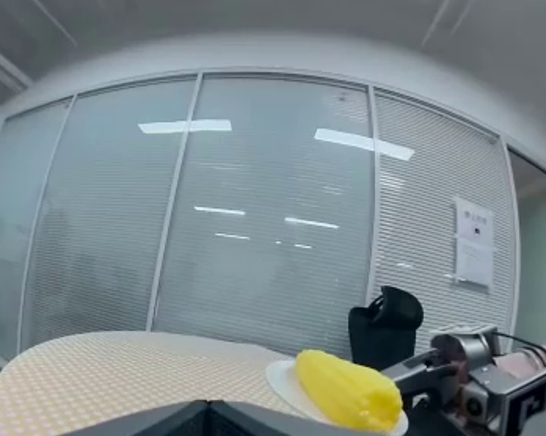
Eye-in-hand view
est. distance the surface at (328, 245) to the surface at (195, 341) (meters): 0.80
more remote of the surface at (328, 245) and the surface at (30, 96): surface at (30, 96)
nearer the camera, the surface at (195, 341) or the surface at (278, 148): surface at (195, 341)
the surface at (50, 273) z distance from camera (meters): 1.08
